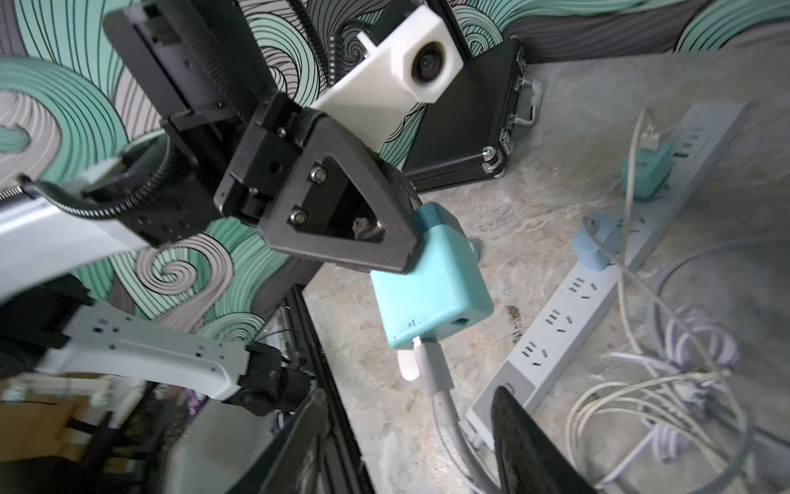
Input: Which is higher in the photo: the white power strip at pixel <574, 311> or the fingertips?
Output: the white power strip at pixel <574, 311>
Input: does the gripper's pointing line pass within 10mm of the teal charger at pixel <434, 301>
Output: no
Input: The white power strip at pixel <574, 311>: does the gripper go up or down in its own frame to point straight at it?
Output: down
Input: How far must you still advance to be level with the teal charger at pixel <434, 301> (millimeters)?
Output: about 20mm
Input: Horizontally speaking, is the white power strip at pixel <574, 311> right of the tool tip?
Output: yes
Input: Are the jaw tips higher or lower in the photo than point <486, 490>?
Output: higher
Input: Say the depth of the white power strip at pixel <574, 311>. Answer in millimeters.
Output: about 298mm
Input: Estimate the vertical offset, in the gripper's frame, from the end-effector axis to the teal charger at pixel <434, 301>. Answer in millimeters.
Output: 25mm up
